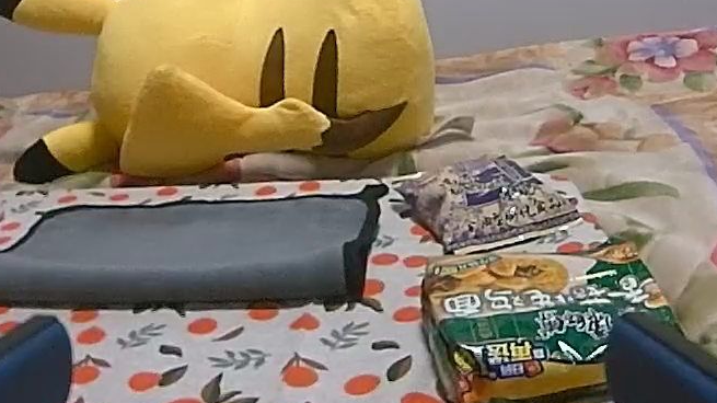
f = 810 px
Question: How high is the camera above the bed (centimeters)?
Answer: It's 26.6cm up.

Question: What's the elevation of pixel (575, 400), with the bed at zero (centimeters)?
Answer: It's 0.0cm up.

